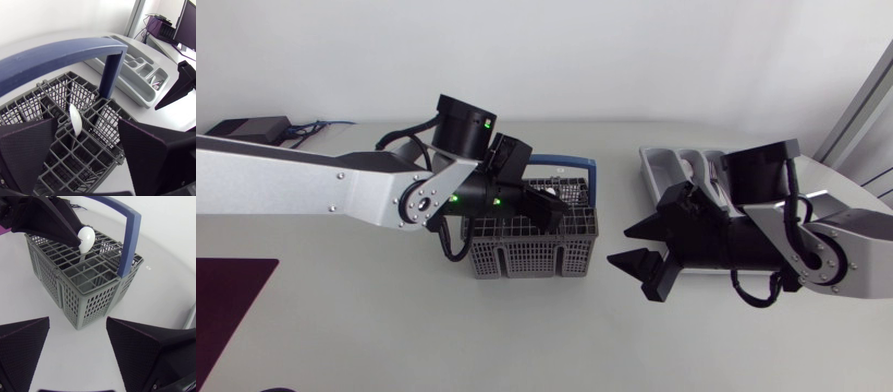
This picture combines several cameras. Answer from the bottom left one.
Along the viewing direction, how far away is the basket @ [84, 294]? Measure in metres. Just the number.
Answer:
0.144
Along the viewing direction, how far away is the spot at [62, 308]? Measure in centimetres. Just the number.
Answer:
25.7
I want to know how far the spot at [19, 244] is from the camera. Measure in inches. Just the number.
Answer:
15.3
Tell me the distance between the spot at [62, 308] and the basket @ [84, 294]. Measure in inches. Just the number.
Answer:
5.2
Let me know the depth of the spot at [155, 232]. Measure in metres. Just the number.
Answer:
0.562
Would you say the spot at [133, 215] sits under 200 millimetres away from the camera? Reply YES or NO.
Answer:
YES.
